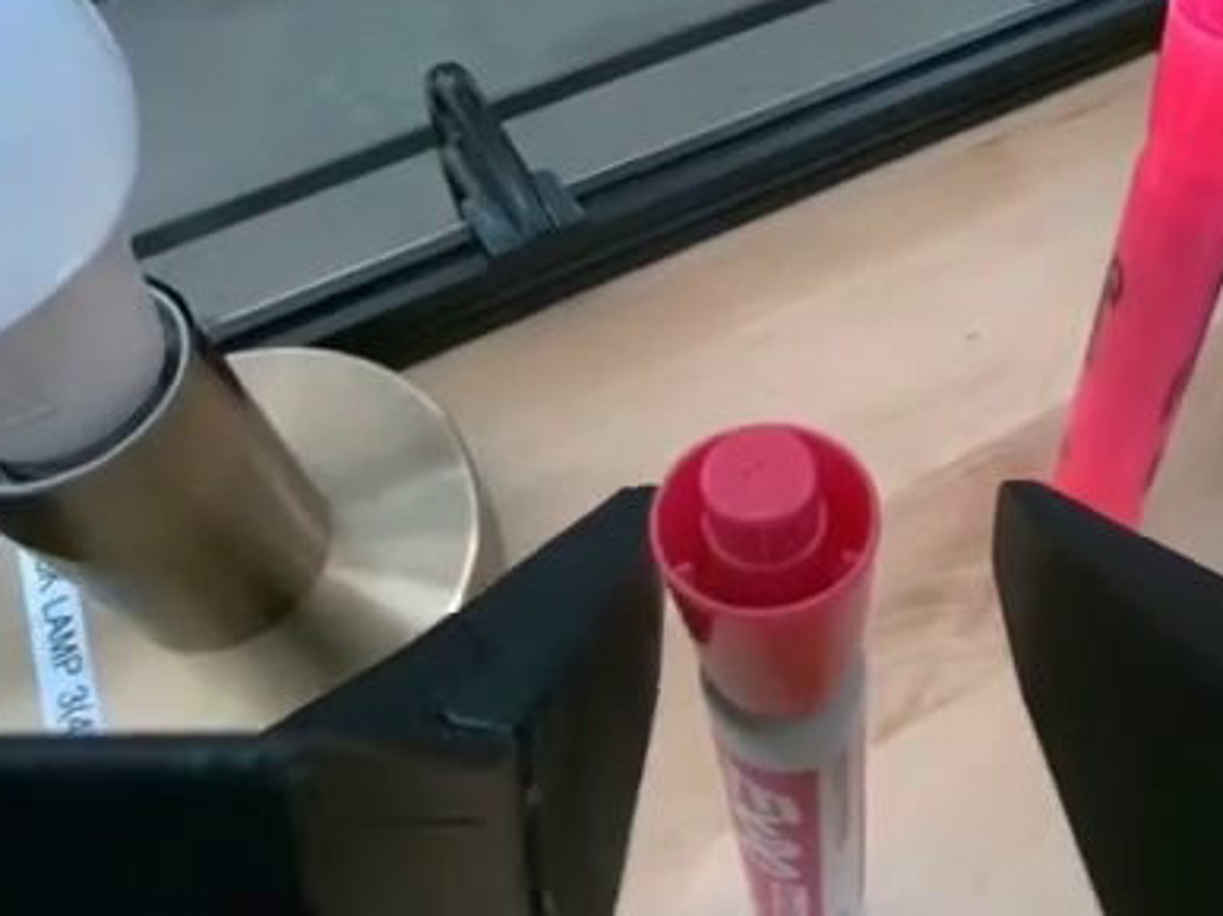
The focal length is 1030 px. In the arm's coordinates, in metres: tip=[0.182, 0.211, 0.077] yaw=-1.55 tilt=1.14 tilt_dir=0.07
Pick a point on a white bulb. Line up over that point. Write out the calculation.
White bulb: pixel (17, 349)
Spot straight below the gripper: (869, 842)
Error right in the picture: about -0.094 m
Error up in the picture: about 0.021 m
Picture right, in the arm's axes = (cos(yaw), sin(yaw)) = (cos(-1.55), sin(-1.55)) = (0.021, -1.000)
Picture up, in the arm's axes = (-sin(yaw), cos(yaw)) = (1.000, 0.021)
Move = error right * picture right + error up * picture up = -0.094 * (0.021, -1.000) + 0.021 * (1.000, 0.021) = (0.019, 0.094) m
New position = tip + move = (0.182, 0.211) + (0.019, 0.094) = (0.201, 0.305) m
Distance to move = sqrt(0.019^2 + 0.094^2) = 0.096 m
Lined up before the move (within 0.02 m)? 0.096 >= 0.02, so no
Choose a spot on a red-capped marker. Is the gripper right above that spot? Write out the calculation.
Red-capped marker: pixel (756, 614)
Spot straight below the gripper: (869, 842)
Error right in the picture: about -0.006 m
Error up in the picture: about -0.024 m (measured in the arm's xy plane; from this camera angle, the point appears above the landing spot)
Picture right, in the arm's axes = (cos(yaw), sin(yaw)) = (cos(-1.55), sin(-1.55)) = (0.021, -1.000)
Picture up, in the arm's axes = (-sin(yaw), cos(yaw)) = (1.000, 0.021)
Move = error right * picture right + error up * picture up = -0.006 * (0.021, -1.000) + (-0.024) * (1.000, 0.021) = (-0.024, 0.005) m
New position = tip + move = (0.182, 0.211) + (-0.024, 0.005) = (0.158, 0.216) m
Distance to move = sqrt((-0.024)^2 + 0.005^2) = 0.025 m
Lined up (within 0.02 m)? 0.025 >= 0.02, so no
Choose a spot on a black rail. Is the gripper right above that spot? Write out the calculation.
Black rail: pixel (715, 184)
Spot straight below the gripper: (869, 842)
Error right in the picture: about -0.026 m
Error up in the picture: about 0.160 m
Picture right, in the arm's axes = (cos(yaw), sin(yaw)) = (cos(-1.55), sin(-1.55)) = (0.021, -1.000)
Picture up, in the arm's axes = (-sin(yaw), cos(yaw)) = (1.000, 0.021)
Move = error right * picture right + error up * picture up = -0.026 * (0.021, -1.000) + 0.160 * (1.000, 0.021) = (0.159, 0.029) m
New position = tip + move = (0.182, 0.211) + (0.159, 0.029) = (0.341, 0.240) m
Distance to move = sqrt(0.159^2 + 0.029^2) = 0.162 m
Lined up (within 0.02 m)? 0.162 >= 0.02, so no
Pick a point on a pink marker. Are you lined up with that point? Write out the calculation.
Pink marker: pixel (1167, 254)
Spot straight below the gripper: (869, 842)
Error right in the picture: about 0.050 m
Error up in the picture: about 0.050 m
Picture right, in the arm's axes = (cos(yaw), sin(yaw)) = (cos(-1.55), sin(-1.55)) = (0.021, -1.000)
Picture up, in the arm's axes = (-sin(yaw), cos(yaw)) = (1.000, 0.021)
Move = error right * picture right + error up * picture up = 0.050 * (0.021, -1.000) + 0.050 * (1.000, 0.021) = (0.051, -0.049) m
New position = tip + move = (0.182, 0.211) + (0.051, -0.049) = (0.233, 0.162) m
Distance to move = sqrt(0.051^2 + (-0.049)^2) = 0.071 m
Lined up (within 0.02 m)? 0.071 >= 0.02, so no
